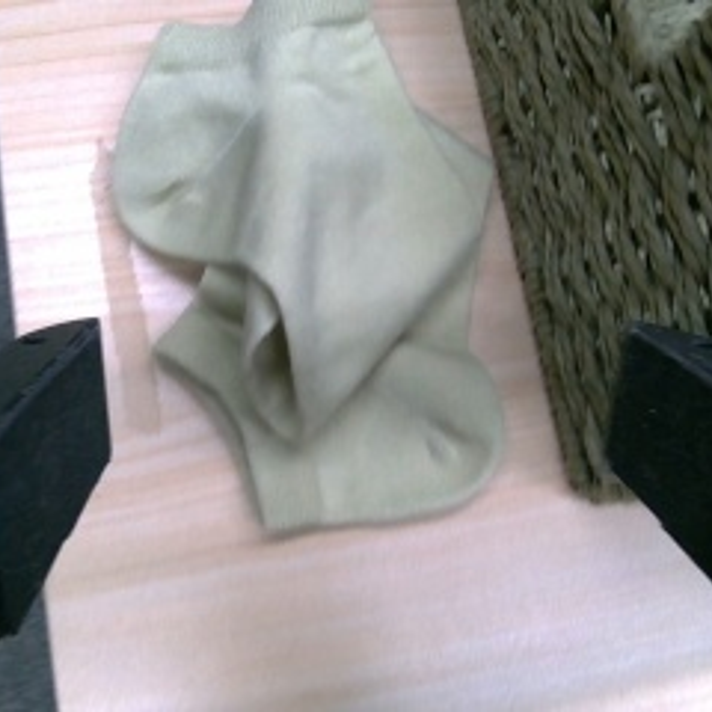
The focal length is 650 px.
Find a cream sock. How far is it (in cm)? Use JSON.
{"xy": [295, 182], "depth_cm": 15.8}
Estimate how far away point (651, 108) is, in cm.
13.5
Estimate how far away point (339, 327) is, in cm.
16.3
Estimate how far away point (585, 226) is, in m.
0.163
